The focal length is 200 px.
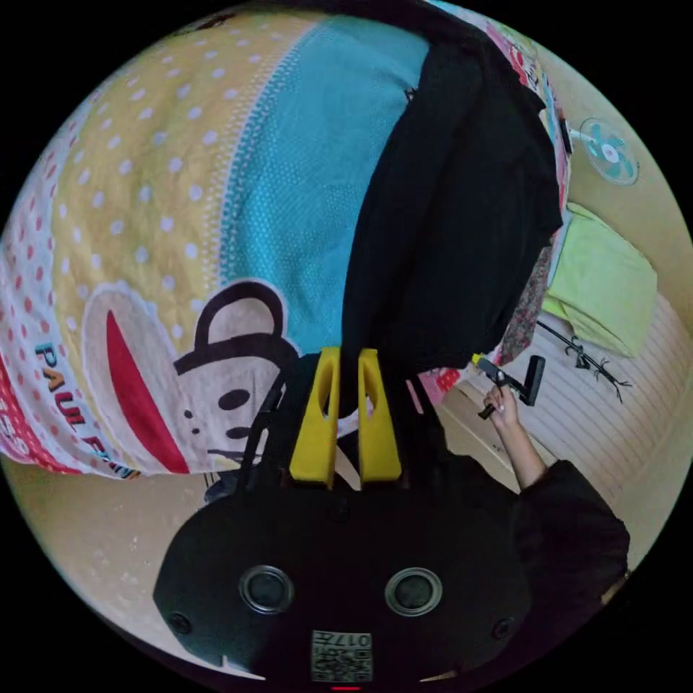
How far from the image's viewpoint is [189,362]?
0.346ft

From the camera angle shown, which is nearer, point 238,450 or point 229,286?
point 229,286

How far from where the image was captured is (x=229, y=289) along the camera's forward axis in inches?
4.10

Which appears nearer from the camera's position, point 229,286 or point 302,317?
point 229,286

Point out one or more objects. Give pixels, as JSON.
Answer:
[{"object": "printed bedspread", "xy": [179, 217]}, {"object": "black long sleeve", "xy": [447, 238]}, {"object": "bed cover", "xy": [179, 179]}]

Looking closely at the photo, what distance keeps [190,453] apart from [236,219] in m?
0.188

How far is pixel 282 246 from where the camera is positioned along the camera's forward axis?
0.111 metres

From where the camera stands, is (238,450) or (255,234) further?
(238,450)

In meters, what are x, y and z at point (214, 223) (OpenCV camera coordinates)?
(-0.072, -0.068, 0.080)

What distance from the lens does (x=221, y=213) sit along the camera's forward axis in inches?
3.11

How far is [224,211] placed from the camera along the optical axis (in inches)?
3.14

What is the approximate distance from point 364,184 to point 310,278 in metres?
0.081

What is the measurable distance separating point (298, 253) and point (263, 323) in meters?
0.052

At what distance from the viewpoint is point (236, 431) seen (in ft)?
0.491

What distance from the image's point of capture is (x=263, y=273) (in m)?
0.113

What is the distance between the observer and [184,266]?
3.19 inches

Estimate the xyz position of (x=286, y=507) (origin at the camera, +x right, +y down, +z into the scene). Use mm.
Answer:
(-18, 43, 46)

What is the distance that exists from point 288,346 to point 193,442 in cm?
11.8
